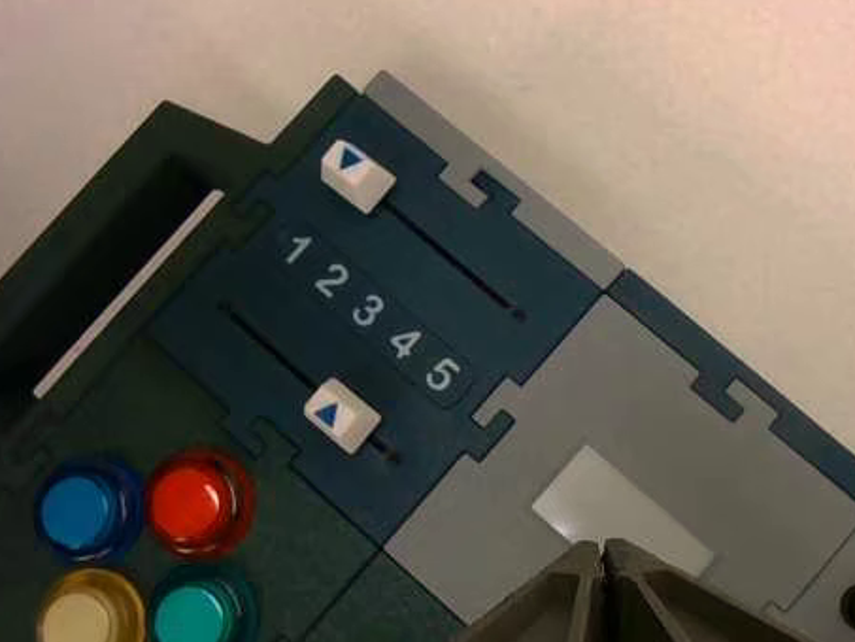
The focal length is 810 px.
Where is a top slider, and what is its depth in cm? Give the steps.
Location: (352, 172)
Edge pixels: (324, 153), (383, 197)
Size in the image = √((383 - 324)² + (197 - 153)²) = 74 px
Real size ≈ 2.0 cm
Distance from the camera = focal length × real size / size in the image = 810 × 2.0 / 74 = 21.9 cm
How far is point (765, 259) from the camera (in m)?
0.322
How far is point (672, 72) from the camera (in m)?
0.332
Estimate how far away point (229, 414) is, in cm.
23.8
